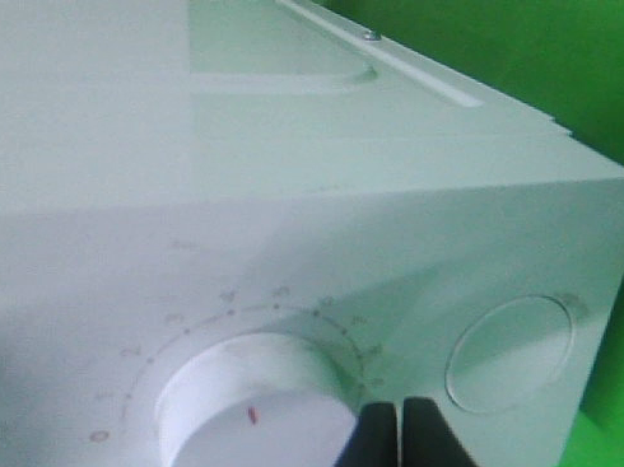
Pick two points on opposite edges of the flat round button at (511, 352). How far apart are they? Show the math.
Actual span ~ 3.3 cm
Endpoints: (450, 397), (567, 311)
Span in the image = sqrt((567 - 450)**2 + (397 - 311)**2) = 145 px
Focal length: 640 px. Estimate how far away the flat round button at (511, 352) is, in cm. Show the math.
Distance from the camera = focal length * actual span / span in the image = 640 * 3.3 / 145 = 14.6 cm
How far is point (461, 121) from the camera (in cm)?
16.5
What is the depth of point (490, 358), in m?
0.144
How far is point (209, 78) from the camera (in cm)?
16.1
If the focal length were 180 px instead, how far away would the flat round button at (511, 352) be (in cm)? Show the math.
Distance from the camera = focal length * actual span / span in the image = 180 * 3.3 / 145 = 4.1 cm
